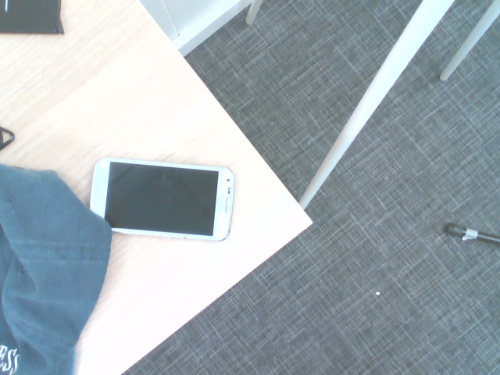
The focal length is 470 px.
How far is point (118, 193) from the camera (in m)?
0.434
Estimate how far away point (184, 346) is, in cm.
105.1
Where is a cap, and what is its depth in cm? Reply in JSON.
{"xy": [39, 266], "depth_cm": 41.4}
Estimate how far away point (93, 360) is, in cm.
43.3
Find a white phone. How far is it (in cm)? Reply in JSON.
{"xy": [165, 198], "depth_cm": 43.4}
